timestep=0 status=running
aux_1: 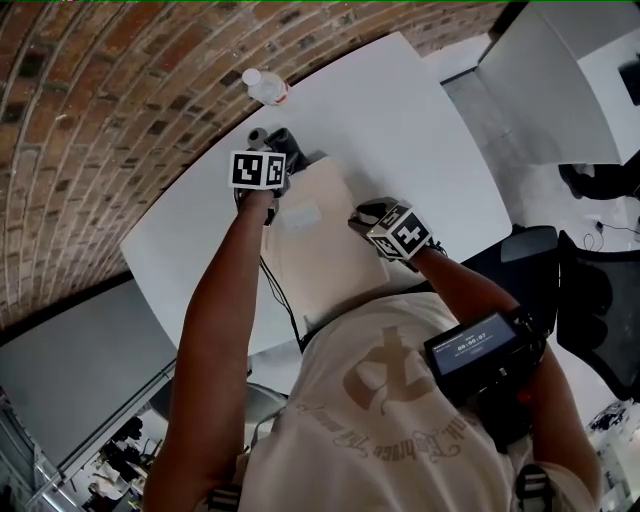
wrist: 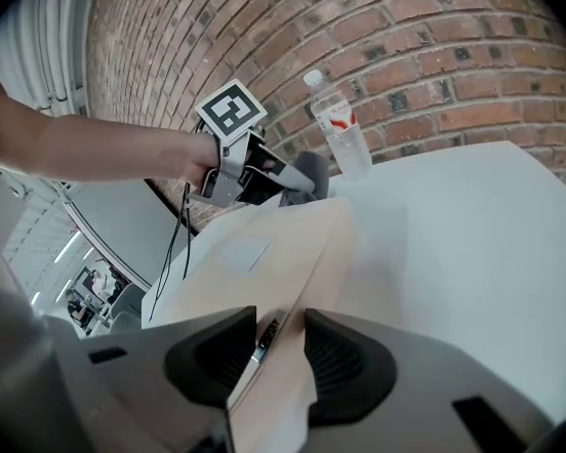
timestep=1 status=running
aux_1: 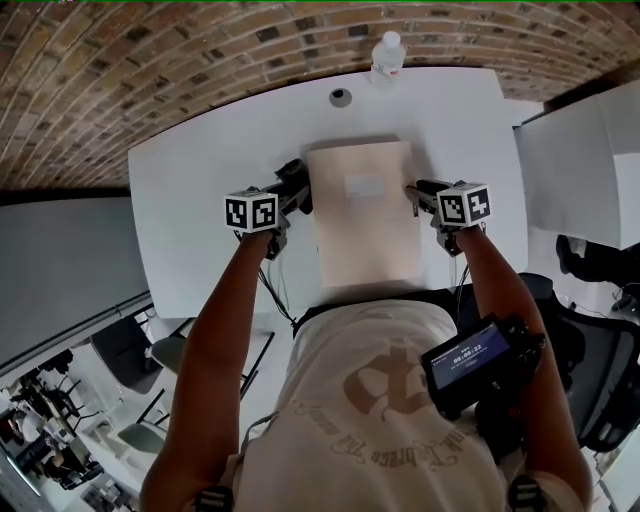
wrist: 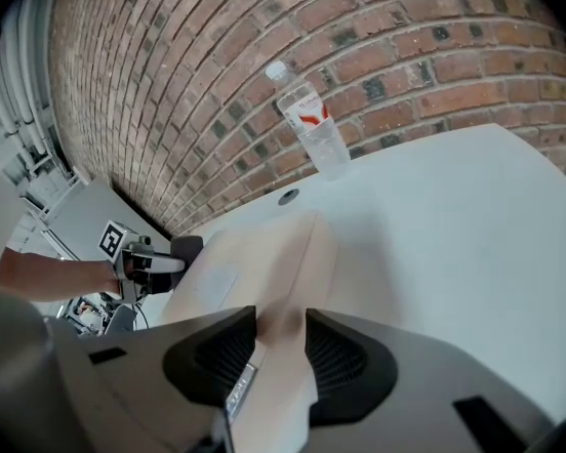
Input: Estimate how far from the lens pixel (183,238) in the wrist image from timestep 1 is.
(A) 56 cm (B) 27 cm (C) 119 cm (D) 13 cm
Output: (B) 27 cm
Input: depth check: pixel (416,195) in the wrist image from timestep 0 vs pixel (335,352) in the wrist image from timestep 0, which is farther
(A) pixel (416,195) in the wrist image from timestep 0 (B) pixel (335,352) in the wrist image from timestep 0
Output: (A) pixel (416,195) in the wrist image from timestep 0
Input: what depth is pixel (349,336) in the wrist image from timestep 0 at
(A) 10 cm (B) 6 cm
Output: (B) 6 cm
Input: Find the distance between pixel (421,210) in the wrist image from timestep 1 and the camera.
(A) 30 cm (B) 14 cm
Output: (B) 14 cm
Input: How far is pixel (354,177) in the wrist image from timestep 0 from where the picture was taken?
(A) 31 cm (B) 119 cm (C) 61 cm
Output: (A) 31 cm
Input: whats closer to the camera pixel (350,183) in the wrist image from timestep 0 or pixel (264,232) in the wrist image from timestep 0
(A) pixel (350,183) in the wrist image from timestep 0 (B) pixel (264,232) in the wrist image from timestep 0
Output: (B) pixel (264,232) in the wrist image from timestep 0
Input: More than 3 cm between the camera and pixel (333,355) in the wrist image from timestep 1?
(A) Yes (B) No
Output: (A) Yes
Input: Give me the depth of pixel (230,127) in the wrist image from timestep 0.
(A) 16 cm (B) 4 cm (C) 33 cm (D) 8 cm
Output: (A) 16 cm
